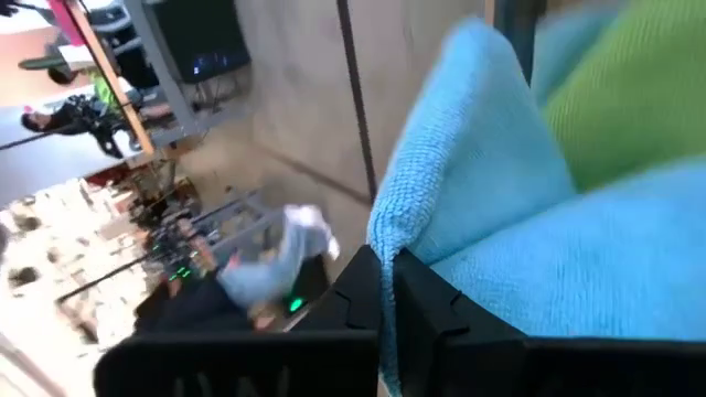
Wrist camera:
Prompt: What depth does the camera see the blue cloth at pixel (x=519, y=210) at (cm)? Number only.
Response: 12.8

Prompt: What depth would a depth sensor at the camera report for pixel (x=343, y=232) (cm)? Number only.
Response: 257.8

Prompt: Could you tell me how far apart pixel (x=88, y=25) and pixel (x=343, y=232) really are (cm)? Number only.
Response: 194.3

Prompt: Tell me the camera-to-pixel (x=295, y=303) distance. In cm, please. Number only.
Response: 318.8

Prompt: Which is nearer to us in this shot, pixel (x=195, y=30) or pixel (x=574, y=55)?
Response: pixel (x=574, y=55)

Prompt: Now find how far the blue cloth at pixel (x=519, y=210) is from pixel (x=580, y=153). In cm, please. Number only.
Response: 6.4

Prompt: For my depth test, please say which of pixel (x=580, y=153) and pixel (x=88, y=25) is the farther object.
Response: pixel (x=88, y=25)

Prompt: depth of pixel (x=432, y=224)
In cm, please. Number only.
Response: 10.9

